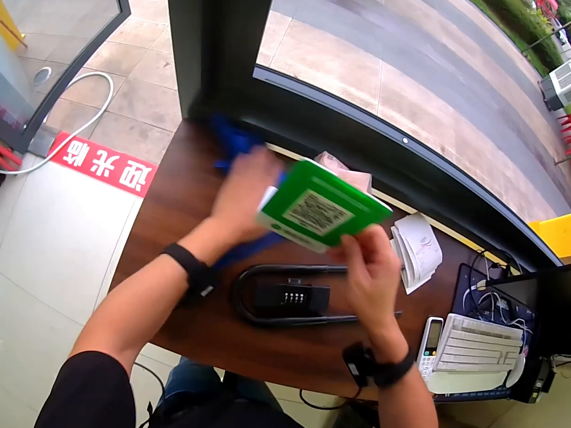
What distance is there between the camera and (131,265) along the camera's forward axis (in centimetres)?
40.3

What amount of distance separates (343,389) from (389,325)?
0.676ft

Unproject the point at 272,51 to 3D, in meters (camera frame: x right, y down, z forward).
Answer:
(-0.056, -1.123, 1.734)

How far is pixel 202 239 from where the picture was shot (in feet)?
1.226

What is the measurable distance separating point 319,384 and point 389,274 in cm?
25.7

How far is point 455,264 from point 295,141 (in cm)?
46.9

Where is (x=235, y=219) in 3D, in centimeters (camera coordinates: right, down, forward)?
(-7.3, 0.8, 40.6)

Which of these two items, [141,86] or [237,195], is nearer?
[237,195]

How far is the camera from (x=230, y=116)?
1.538ft

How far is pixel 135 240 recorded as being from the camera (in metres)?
0.407

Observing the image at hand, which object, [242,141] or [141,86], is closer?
[242,141]

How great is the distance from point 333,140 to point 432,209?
260 millimetres

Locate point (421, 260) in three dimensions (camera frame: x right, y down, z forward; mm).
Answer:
(283, 92, 535)

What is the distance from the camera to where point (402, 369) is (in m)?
0.309

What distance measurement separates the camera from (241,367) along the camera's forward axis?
408 millimetres

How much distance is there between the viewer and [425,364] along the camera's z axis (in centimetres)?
49.5

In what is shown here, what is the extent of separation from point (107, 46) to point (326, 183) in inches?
79.08

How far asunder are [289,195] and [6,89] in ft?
6.394

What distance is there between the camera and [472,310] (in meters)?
0.569

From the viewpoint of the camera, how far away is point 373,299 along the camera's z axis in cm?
31.6
